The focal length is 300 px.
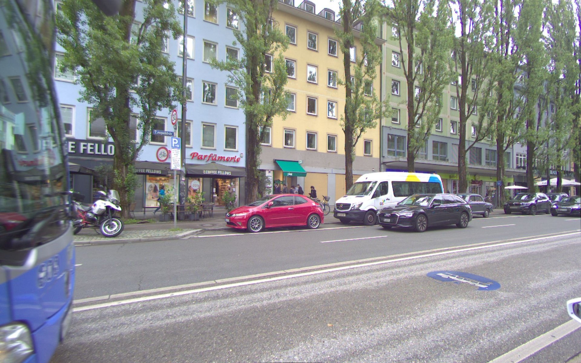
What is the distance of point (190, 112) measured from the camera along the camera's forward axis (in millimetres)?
21033

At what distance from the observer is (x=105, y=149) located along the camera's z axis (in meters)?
18.4

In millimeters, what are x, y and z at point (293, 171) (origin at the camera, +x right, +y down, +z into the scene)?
(75, -921, 23300)

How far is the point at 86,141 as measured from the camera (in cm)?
1782

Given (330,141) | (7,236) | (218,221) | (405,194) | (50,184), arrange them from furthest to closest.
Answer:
(330,141)
(50,184)
(405,194)
(218,221)
(7,236)

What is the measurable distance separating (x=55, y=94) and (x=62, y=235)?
40.8 ft

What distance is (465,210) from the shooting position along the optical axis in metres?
13.4

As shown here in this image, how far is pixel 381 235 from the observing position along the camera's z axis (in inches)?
392

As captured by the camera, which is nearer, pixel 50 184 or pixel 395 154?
pixel 50 184

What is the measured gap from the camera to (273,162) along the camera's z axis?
2427 centimetres

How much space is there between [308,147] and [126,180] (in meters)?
15.6

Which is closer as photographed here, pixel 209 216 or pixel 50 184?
pixel 209 216

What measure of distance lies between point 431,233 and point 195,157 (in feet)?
53.6

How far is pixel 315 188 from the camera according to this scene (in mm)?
24308

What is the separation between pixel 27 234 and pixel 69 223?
1.08 m

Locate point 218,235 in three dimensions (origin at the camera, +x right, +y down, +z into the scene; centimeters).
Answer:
(-244, 164, 985)

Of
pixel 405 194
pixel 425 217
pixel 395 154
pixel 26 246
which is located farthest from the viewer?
pixel 395 154

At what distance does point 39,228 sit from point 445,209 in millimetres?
15486

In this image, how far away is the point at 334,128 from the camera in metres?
27.5

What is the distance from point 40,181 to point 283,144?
16497 mm

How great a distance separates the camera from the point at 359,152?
2905 cm

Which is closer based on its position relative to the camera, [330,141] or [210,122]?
[210,122]

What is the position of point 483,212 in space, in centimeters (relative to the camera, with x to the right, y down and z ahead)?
(1251, 182, 1957)
